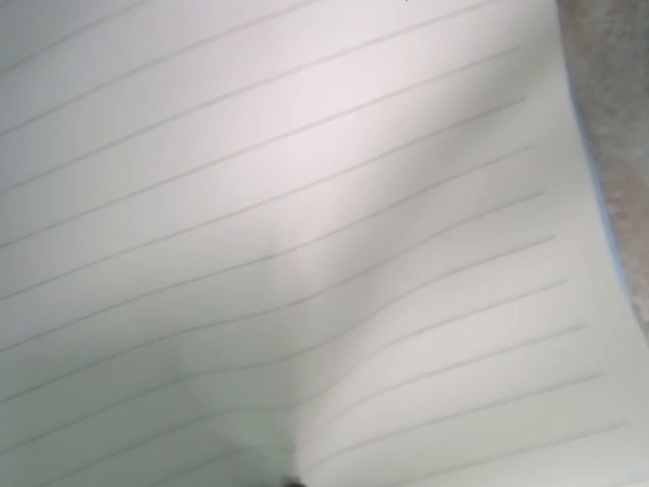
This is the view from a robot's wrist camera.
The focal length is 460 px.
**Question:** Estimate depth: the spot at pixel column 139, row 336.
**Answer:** It's 3.3 inches away.

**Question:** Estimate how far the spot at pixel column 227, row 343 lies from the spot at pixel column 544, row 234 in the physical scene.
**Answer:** Close to 2.4 inches.

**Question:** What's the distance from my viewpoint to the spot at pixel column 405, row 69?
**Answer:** The depth is 3.1 inches.

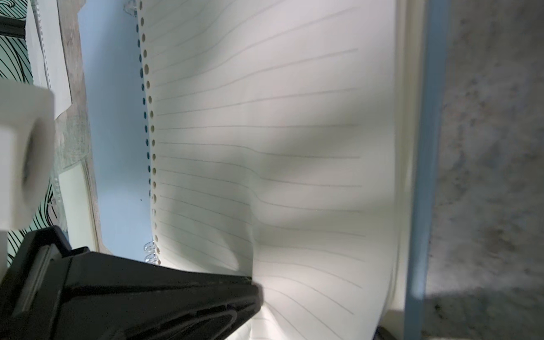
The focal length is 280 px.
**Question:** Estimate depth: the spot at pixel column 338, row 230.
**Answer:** It's 4.3 inches away.

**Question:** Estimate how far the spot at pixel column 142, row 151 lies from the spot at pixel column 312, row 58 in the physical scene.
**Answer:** Close to 6.4 inches.

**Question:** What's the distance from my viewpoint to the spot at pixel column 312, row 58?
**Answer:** The depth is 4.0 inches.

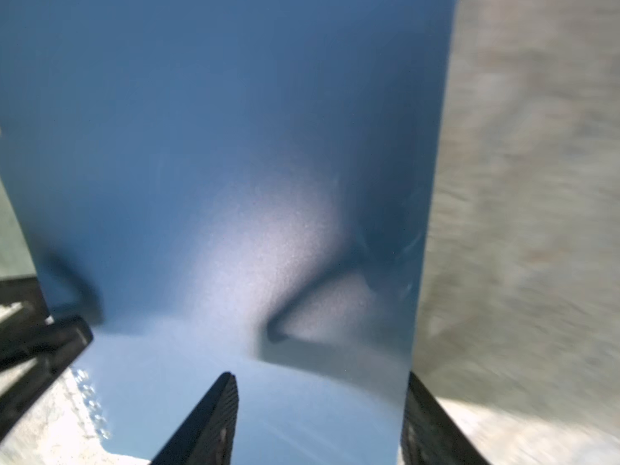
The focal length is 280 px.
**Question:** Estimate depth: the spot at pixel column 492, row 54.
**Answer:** It's 2.5 inches away.

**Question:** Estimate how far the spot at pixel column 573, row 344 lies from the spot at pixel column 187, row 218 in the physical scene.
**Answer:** Close to 4.8 inches.

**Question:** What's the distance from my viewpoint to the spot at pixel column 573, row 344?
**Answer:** The depth is 3.2 inches.

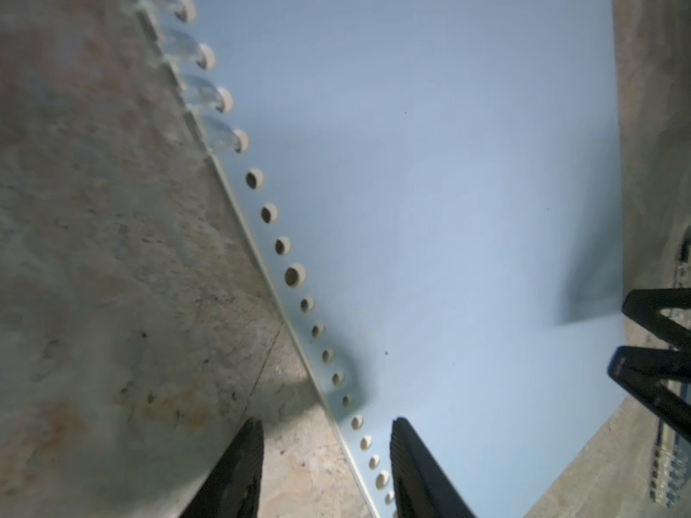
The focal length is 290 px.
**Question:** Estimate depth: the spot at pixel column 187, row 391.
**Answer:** It's 3.3 inches away.

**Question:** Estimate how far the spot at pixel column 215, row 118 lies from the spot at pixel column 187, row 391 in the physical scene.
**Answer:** Close to 2.9 inches.

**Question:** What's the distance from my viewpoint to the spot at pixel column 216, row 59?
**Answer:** The depth is 2.9 inches.

